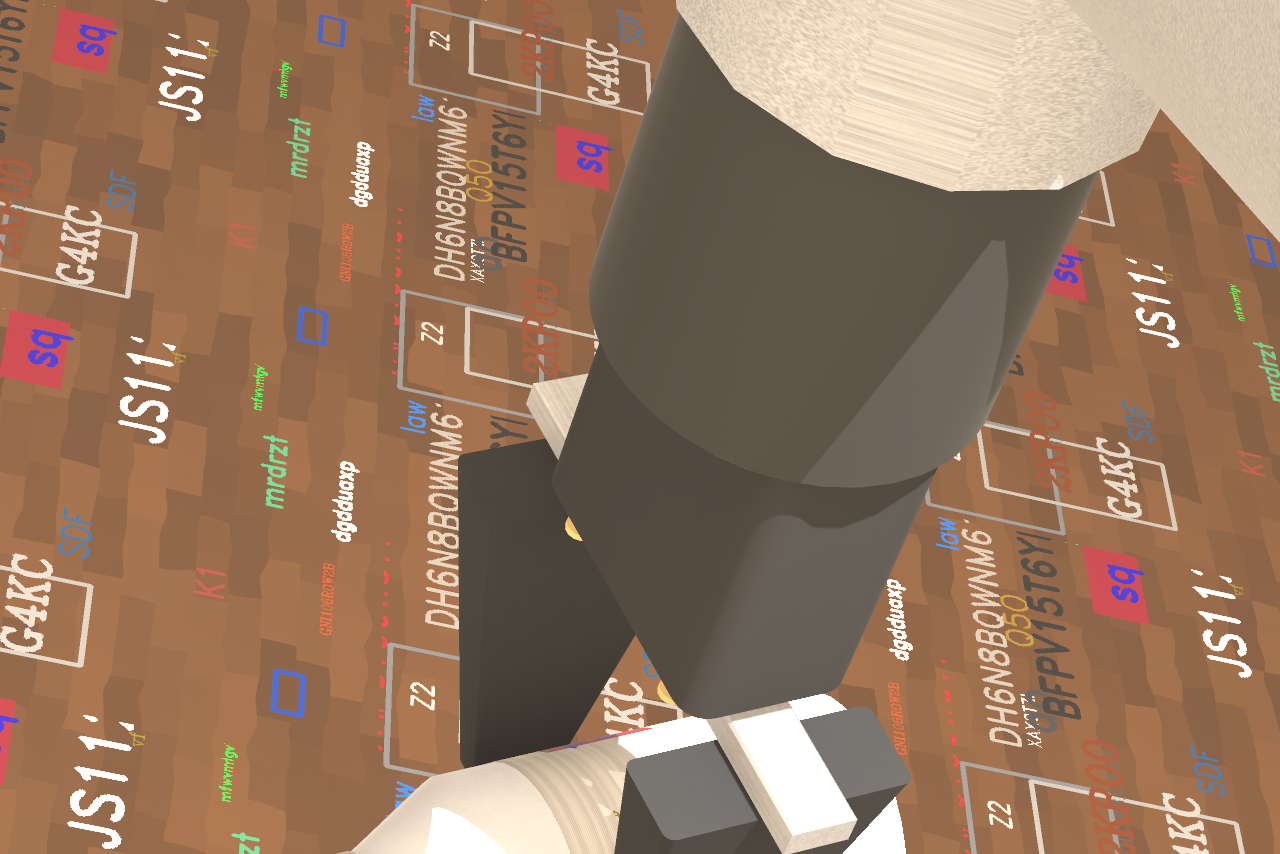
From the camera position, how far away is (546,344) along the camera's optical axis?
273.5cm

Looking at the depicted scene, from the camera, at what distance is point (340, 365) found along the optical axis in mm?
2650

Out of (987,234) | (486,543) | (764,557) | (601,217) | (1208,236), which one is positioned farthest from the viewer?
(1208,236)

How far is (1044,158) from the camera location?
0.527 meters

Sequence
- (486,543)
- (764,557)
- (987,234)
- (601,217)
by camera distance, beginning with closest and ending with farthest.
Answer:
(987,234)
(764,557)
(486,543)
(601,217)

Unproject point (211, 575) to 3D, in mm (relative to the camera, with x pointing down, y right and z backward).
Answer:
(89, -258, -2448)

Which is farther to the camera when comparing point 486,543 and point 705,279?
point 486,543

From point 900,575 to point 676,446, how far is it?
2.056 m

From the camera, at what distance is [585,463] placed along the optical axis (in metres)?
0.628

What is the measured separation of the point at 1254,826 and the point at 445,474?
557 millimetres

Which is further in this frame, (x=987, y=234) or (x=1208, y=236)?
(x=1208, y=236)

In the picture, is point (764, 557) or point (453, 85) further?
point (453, 85)

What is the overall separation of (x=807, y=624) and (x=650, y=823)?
3.9cm

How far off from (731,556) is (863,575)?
0.023m

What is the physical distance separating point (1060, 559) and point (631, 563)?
2.114m

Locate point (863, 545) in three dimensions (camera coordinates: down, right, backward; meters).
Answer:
(0.017, 0.033, -0.597)

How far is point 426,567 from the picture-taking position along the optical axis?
2513 mm

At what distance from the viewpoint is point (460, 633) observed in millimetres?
680

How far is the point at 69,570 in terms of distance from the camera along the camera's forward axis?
2413 millimetres

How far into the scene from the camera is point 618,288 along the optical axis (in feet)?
1.887

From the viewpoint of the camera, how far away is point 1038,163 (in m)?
0.527

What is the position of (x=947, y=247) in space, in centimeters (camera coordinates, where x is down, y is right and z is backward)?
(-2.4, 4.1, -54.1)

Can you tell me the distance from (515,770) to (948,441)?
13.3cm
